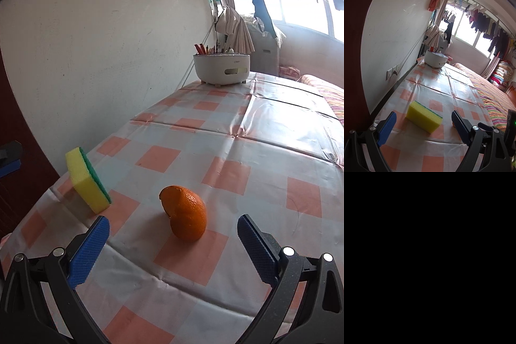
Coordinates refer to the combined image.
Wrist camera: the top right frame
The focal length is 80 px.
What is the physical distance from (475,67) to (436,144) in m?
3.064

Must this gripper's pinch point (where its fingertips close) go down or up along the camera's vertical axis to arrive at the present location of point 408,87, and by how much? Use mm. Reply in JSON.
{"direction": "up", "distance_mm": 36}

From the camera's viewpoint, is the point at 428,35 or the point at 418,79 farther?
the point at 428,35

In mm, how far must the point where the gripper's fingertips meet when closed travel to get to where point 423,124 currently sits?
90

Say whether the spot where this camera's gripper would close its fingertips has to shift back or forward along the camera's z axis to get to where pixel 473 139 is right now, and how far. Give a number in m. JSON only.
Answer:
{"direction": "back", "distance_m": 0.072}

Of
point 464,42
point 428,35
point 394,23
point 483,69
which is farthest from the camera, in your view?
point 483,69

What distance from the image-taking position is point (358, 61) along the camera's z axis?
0.109m

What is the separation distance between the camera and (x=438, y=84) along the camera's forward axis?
463 millimetres

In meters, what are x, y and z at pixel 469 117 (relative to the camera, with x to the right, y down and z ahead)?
(0.186, 0.141, 0.328)

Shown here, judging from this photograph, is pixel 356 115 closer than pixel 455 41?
Yes

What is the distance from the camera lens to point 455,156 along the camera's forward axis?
0.159 metres

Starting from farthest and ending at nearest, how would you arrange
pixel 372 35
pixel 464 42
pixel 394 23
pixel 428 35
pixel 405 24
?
pixel 464 42, pixel 428 35, pixel 405 24, pixel 394 23, pixel 372 35

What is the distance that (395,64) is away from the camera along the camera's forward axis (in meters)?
0.697

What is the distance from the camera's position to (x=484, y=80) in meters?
1.338

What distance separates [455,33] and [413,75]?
2549 millimetres

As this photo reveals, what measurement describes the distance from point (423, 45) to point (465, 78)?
133.2cm

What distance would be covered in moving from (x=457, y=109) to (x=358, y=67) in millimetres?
386

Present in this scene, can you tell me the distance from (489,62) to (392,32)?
125.67 inches

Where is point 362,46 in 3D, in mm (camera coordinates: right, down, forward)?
(-289, -180, 231)

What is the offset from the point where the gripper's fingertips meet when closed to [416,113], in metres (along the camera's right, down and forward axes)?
(-0.023, 0.025, 0.061)

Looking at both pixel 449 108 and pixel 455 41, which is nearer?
pixel 449 108

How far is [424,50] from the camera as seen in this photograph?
6.549 feet

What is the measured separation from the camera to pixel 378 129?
0.217ft

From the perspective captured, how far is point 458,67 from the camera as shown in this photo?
1.378 metres

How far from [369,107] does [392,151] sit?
18.74 inches

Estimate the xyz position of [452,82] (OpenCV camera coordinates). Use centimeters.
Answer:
(16.7, -3.0, 57.9)

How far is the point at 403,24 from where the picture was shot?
48.3 centimetres
